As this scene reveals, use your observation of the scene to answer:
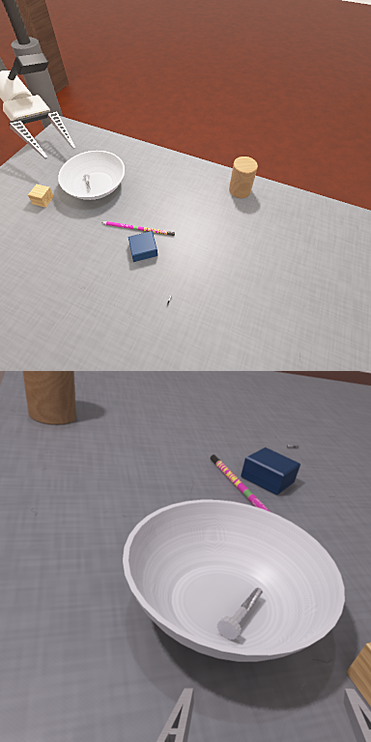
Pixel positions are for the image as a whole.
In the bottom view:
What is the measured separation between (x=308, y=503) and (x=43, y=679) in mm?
287

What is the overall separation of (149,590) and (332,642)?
0.124 metres

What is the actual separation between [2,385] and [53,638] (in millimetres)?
386

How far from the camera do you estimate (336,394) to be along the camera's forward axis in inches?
28.06

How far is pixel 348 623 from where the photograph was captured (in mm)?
260

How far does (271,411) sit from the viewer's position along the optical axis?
1.885 feet

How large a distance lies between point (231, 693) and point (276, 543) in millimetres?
116

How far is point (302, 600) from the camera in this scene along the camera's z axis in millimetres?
248

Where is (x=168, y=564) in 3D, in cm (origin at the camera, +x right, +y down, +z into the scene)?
(-1.1, 0.5, 26.4)

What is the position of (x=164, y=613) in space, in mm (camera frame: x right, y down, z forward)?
(-12, 34, 233)

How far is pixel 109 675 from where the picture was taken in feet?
0.692

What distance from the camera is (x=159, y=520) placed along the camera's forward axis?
0.852 ft

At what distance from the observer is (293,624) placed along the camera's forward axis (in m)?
0.237

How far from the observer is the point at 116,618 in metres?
0.241
